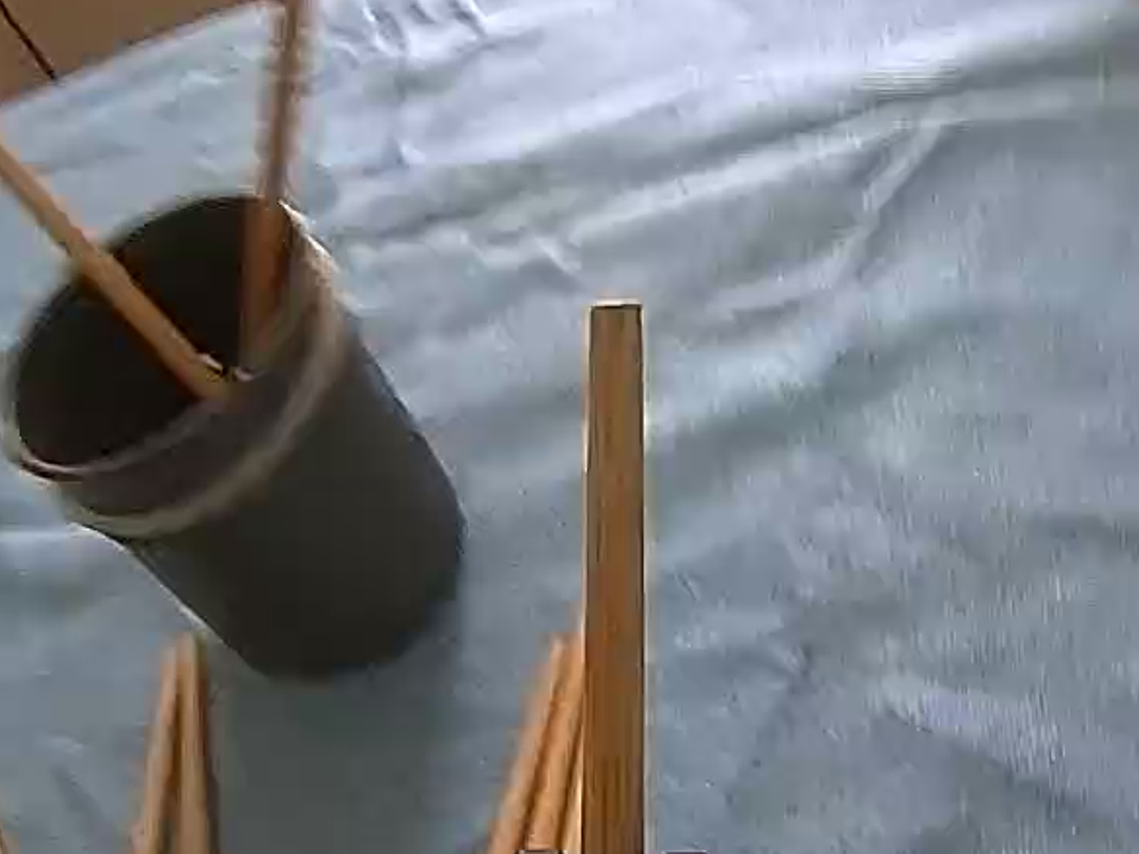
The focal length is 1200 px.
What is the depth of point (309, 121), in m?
0.46
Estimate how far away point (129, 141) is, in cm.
50.6
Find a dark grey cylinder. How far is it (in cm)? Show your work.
Pixel: (293, 507)
Edge pixels: (143, 562), (358, 330)
Apparent size = √((358 − 143)² + (562 − 330)²) = 316 px
Actual size ≈ 7.0 cm
Depth = focal length × actual size / apparent size = 1200 × 7.0 / 316 = 26.6 cm
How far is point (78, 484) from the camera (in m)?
0.23
